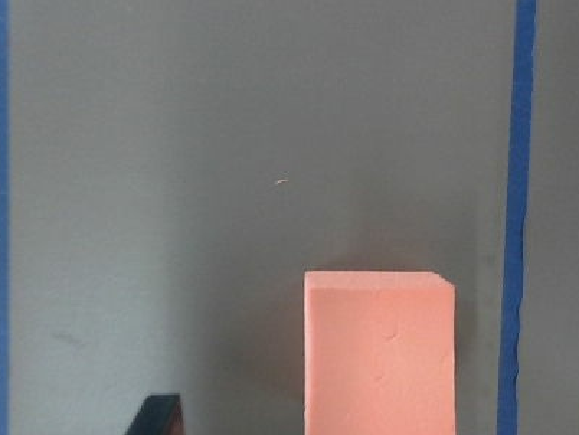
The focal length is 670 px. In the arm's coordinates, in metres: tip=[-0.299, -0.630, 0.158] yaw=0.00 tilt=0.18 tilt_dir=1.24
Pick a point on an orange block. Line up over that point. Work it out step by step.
Orange block: pixel (379, 327)
Spot straight below the gripper: (357, 339)
Offset right in the image ≈ 0.009 m
Offset up in the image ≈ 0.005 m
Image right, in the arm's axes = (cos(yaw), sin(yaw)) = (cos(0.00), sin(0.00)) = (1.000, 0.000)
Image up, in the arm's axes = (-sin(yaw), cos(yaw)) = (0.000, 1.000)
Move = offset right × image right + offset up × image up = 0.009 × (1.000, 0.000) + 0.005 × (0.000, 1.000) = (0.009, 0.005) m
New position = tip + move = (-0.299, -0.630) + (0.009, 0.005) = (-0.290, -0.625) m
Length of the move = √(0.009² + 0.005²) = 0.010 m
Lined up already (within 0.02 m)? 0.010 < 0.02, so yes
